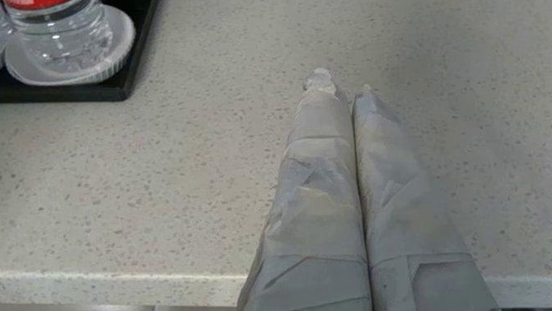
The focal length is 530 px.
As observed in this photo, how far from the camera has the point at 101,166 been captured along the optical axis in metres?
0.323

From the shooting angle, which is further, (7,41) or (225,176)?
(7,41)

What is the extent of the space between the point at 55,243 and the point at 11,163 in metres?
0.068

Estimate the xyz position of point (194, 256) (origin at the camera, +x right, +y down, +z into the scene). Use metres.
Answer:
(-0.043, 0.054, 0.285)

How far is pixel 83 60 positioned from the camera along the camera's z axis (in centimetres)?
37.3

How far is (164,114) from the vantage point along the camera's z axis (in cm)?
34.9

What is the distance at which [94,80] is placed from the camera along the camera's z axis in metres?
0.363

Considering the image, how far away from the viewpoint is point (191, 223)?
0.297 meters

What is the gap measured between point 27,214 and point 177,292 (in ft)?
0.315

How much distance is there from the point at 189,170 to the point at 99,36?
0.430 ft

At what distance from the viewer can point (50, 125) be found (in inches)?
13.58

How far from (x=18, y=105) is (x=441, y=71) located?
0.949 ft

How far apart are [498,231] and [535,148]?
0.069 m

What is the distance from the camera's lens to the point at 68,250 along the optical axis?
0.952 feet

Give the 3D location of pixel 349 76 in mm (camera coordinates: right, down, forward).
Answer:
(51, -55, 368)

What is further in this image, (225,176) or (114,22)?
(114,22)

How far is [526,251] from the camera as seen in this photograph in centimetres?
28.0

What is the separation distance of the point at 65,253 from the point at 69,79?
128mm

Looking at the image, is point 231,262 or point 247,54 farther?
point 247,54

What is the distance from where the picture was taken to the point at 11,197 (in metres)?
0.311

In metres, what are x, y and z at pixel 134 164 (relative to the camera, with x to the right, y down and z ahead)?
(-0.085, 0.006, 0.324)
